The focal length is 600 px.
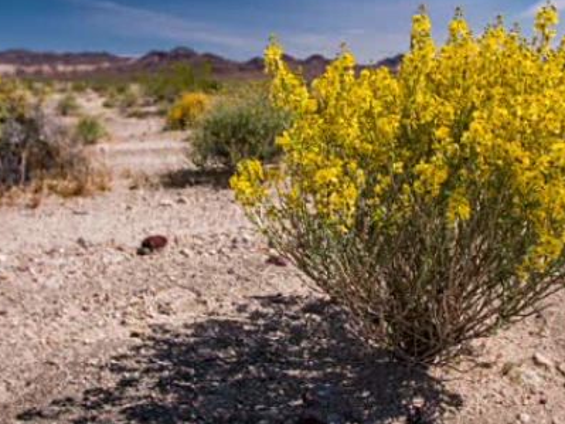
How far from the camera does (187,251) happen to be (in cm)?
540

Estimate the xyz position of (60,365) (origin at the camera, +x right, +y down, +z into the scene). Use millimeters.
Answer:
(-1317, 909, 3693)

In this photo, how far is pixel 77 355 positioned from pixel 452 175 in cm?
255

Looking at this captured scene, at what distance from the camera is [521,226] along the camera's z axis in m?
2.59

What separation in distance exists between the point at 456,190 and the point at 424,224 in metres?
0.36

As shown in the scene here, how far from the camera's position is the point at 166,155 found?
10750 millimetres

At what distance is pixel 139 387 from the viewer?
11.3ft

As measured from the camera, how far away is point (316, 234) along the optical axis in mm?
2909

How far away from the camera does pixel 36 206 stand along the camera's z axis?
724cm

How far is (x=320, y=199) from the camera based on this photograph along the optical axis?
8.45 ft

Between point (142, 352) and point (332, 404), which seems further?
point (142, 352)

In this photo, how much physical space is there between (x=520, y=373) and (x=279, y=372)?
54.1 inches

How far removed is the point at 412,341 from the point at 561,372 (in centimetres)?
87

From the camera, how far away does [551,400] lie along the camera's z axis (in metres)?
3.10

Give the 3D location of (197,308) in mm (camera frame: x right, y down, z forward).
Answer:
(-608, 695, 4401)

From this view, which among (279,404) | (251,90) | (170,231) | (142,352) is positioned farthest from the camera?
(251,90)

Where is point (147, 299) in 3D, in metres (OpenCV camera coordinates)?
(-0.99, 0.65, 4.52)

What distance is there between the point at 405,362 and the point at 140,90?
2719cm

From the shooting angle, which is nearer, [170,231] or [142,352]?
[142,352]

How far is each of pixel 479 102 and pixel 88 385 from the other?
2.60m

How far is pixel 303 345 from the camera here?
3822mm

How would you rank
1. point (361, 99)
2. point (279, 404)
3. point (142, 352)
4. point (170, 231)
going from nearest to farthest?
1. point (361, 99)
2. point (279, 404)
3. point (142, 352)
4. point (170, 231)

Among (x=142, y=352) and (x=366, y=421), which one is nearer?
(x=366, y=421)
